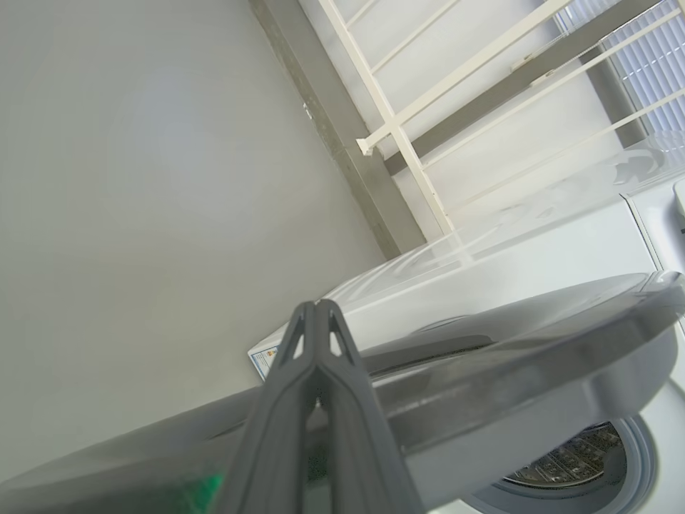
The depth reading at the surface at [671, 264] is three hundred twenty-seven millimetres.
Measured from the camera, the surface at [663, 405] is three hundred seventy-three millimetres away.
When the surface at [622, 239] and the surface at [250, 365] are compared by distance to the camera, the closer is the surface at [622, 239].
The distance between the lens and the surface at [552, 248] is three hundred sixty-eight millimetres.
